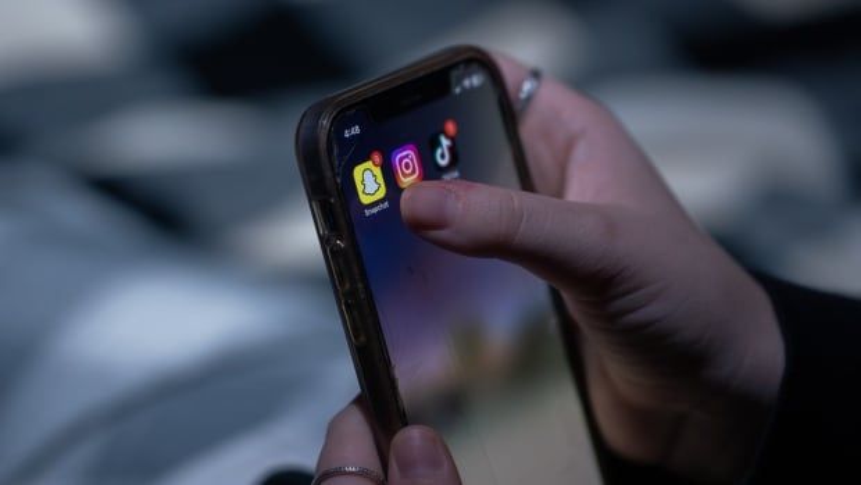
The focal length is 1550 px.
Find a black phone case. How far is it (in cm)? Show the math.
Location: (346, 242)
Opposite edges: (367, 84), (383, 455)
Size in pixels = sqrt((383 - 367)^2 + (455 - 84)^2) = 371 px
Real size: about 9.3 cm
Distance = focal length * real size / size in pixels = 1550 * 9.3 / 371 = 38.9 cm
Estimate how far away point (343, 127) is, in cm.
39.2
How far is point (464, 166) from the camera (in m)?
0.431
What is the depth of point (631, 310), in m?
0.429
